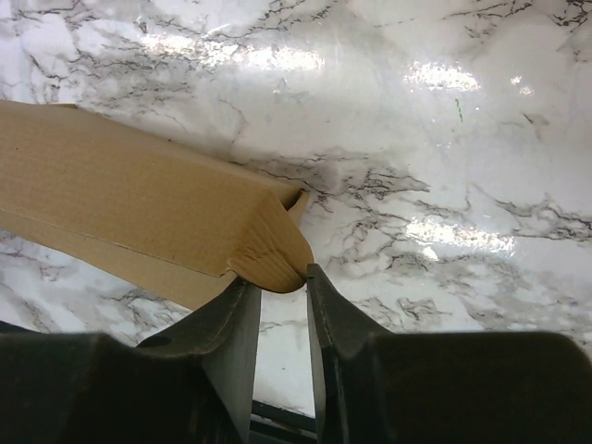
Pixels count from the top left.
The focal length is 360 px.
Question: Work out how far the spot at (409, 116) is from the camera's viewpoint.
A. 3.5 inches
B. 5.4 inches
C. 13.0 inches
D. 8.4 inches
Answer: D. 8.4 inches

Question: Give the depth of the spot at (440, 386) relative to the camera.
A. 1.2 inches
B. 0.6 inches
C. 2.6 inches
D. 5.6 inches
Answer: A. 1.2 inches

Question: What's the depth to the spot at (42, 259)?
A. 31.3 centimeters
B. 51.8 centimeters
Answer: A. 31.3 centimeters

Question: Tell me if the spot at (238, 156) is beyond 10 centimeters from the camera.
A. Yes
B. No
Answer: A. Yes

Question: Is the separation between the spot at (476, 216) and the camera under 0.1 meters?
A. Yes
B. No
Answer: B. No

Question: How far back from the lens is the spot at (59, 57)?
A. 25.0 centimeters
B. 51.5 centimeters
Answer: A. 25.0 centimeters

